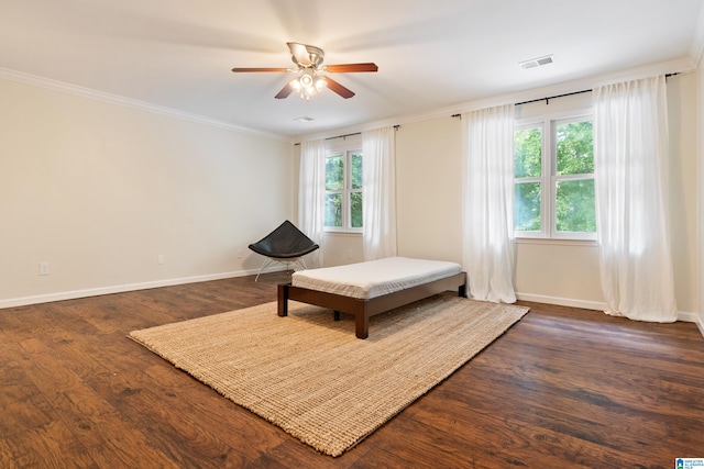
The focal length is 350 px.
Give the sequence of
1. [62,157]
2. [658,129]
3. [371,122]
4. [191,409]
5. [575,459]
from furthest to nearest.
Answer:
[371,122]
[62,157]
[658,129]
[191,409]
[575,459]

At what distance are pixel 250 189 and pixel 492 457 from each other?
5.35 metres

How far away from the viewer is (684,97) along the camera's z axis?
3.31 metres

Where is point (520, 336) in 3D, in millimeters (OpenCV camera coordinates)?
(1395, 845, 2898)

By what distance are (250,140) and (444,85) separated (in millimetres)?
3412

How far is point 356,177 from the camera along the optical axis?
5.90 metres

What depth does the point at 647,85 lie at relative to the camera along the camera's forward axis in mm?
3398

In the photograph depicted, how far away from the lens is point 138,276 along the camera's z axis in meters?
4.61

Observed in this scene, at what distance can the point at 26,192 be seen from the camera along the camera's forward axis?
3.76 m

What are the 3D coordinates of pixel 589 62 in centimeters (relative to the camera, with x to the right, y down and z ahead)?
(223, -162, 329)

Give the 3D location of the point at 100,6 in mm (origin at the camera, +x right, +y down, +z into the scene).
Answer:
(-1764, -1606, 2463)

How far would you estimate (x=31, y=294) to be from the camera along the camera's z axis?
12.5ft

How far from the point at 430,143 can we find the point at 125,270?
437cm

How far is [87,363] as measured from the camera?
229cm

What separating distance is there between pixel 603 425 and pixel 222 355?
2.21m

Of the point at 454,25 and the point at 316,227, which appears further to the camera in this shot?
the point at 316,227

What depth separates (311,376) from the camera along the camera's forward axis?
211 centimetres

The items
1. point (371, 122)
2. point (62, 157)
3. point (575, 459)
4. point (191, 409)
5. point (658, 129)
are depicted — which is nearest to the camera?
point (575, 459)

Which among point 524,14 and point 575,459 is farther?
point 524,14

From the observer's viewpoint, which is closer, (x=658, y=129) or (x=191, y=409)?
(x=191, y=409)

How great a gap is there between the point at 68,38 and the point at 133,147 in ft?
5.78

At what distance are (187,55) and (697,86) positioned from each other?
4.66m

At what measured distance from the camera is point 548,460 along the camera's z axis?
4.54 ft
